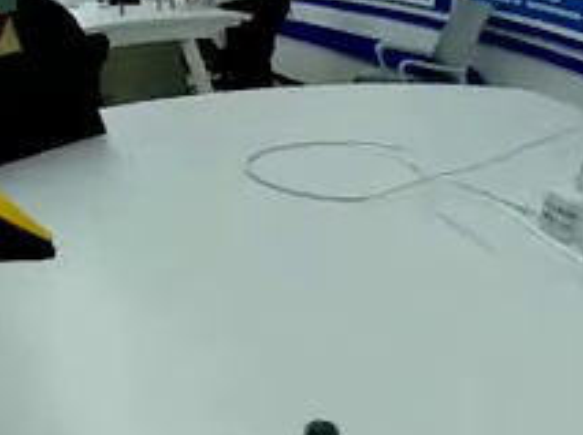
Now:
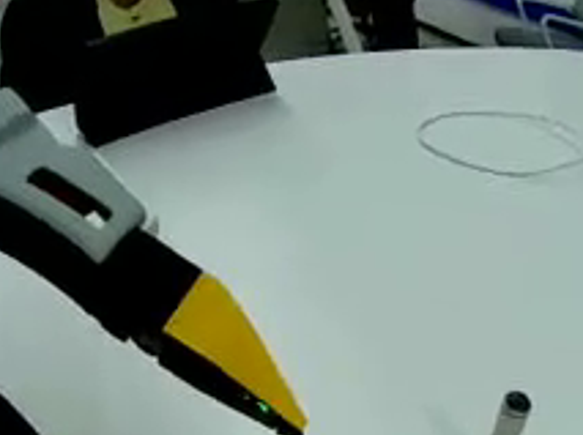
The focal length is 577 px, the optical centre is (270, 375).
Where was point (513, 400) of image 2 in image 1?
[316, 432]
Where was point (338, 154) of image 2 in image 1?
[158, 189]
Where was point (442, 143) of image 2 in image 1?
[271, 174]
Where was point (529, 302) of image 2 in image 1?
[356, 324]
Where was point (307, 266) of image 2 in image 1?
[108, 302]
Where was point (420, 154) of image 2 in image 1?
[245, 184]
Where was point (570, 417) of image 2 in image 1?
out of view
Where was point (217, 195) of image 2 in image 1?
hidden
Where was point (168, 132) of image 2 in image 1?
out of view
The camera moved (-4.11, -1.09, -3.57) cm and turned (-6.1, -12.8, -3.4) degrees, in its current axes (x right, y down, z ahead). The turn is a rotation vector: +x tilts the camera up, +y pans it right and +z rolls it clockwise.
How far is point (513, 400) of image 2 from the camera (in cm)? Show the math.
Match in image 1: (316, 432)
Lens distortion: too large to triangulate
Depth by eye ~ 20.6 cm
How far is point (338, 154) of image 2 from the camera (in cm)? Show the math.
Match in image 1: (158, 189)
Lens distortion: too large to triangulate
Depth by eye ~ 48.9 cm
